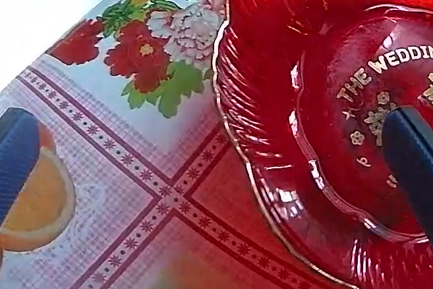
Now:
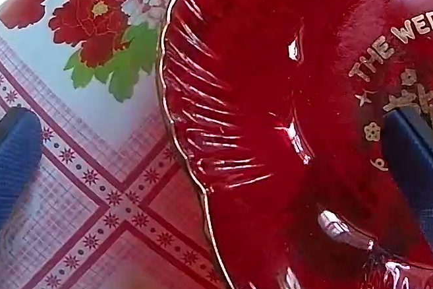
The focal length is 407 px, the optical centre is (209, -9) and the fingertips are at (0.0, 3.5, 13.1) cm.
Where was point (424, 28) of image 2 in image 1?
[394, 61]
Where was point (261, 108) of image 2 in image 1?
[277, 120]
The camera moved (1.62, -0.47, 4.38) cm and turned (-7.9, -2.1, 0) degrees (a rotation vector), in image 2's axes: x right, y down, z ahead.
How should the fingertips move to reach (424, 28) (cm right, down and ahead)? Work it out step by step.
Same point in image 1: (394, 61)
Lens distortion: too large to triangulate
Depth ≈ 13.7 cm
Right of the camera ≈ 8.1 cm
Down from the camera ≈ 1.4 cm
Offset = (right, down, depth) - fingertips = (8.1, 1.4, 13.7) - (0.0, 3.5, 13.1) = (8.1, -2.1, 0.6) cm
Between the fingers? no
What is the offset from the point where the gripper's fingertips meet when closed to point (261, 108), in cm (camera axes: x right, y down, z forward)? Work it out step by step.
Same point in image 1: (277, 120)
Lens distortion: too large to triangulate
Depth ≈ 11.1 cm
Right of the camera = (x - centre x) × depth / focal length = (261 - 209) × 11.1 / 407 = 1.4 cm
Down from the camera = (y - centre y) × depth / focal length = (108 - (-9)) × 11.1 / 407 = 3.2 cm
Offset = (right, down, depth) - fingertips = (1.4, 3.2, 11.1) - (0.0, 3.5, 13.1) = (1.4, -0.3, -2.0) cm
Between the fingers? yes
